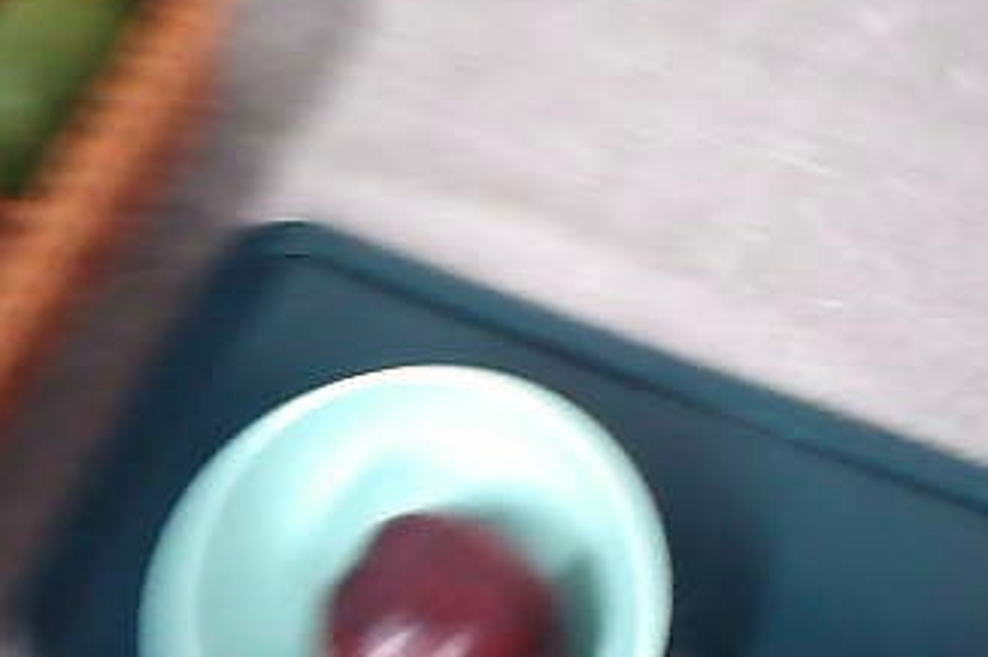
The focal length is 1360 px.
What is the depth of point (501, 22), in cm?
45.6
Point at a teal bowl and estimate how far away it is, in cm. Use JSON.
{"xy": [280, 513], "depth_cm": 36.2}
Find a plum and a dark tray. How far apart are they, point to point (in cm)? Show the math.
Plum: pixel (447, 640), depth ≈ 31.5 cm
Dark tray: pixel (877, 585), depth ≈ 35.7 cm
Difference across the image ≈ 11.2 cm
Depth difference = 35.7 − 31.5 = 4.2 cm
Distance = √(difference across the image² + depth difference²) = √(11.2² + 4.2²) = 12.0 cm
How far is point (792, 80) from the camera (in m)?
0.42
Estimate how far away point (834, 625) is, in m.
0.35
